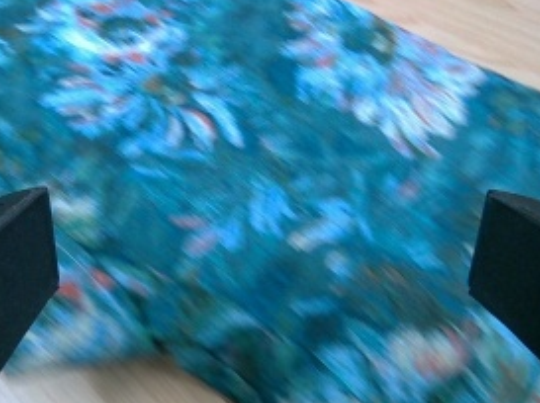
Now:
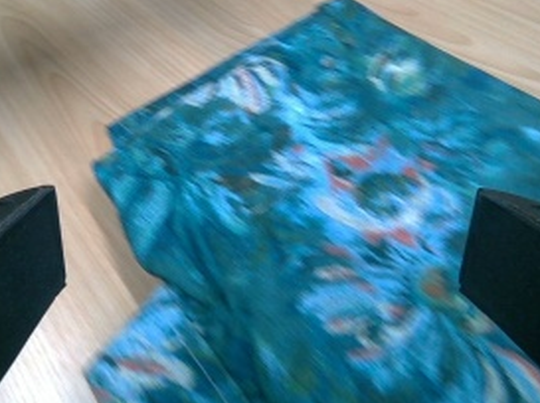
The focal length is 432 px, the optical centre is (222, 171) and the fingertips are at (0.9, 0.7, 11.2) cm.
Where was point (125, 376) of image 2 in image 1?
out of view
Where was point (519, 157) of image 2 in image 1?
[231, 0]
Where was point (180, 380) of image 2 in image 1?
out of view
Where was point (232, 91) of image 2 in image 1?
out of view
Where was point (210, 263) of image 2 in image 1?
out of view
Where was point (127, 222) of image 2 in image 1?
out of view
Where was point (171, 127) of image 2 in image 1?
out of view
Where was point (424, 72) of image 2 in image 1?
out of view
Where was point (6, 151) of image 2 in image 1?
out of view
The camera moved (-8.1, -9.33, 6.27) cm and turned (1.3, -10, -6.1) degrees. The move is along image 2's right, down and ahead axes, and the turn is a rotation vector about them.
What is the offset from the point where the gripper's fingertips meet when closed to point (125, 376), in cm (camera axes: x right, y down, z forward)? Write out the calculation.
Same point in image 1: out of view, so can't triangulate
Depth by eye ≈ 13.8 cm
Right of the camera = (x - centre x) * depth / focal length = (125 - 222) * 13.8 / 432 = -3.1 cm
Down from the camera = (y - centre y) * depth / focal length = (376 - 171) * 13.8 / 432 = 6.5 cm
From the fingertips = (right, down, depth) - fingertips = (-3.1, 6.5, 13.8) - (0.9, 0.7, 11.2) = (-4.0, 5.8, 2.6) cm
If I closed now, would that point be between the fingertips? no
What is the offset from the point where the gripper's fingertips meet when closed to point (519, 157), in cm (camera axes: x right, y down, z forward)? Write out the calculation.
Same point in image 1: (231, 0)
Lens distortion: small
Corrected for the turn = (231, 0) rotated by (-1.3, 10, 6.1) degrees = (325, 13)
Disparity in x = 325 - 519 = -194 px
Pixels from centre = 325 - 222 = 103 px
Depth = (focal length * move right - pixels from centre * move ahead) / disparity = (432 * (-8.1) - 103 * 6.27) / (-194) = (-3499.2 - 645.81) / (-194) = -4145.01 / (-194) = 21.4 cm
Right of the camera ≈ 14.9 cm
Down from the camera ≈ -0.7 cm
From the fingertips = (right, down, depth) - fingertips = (14.9, -0.7, 21.4) - (0.9, 0.7, 11.2) = (14.0, -1.4, 10.2) cm
If I closed now, would that point be between the fingertips? no
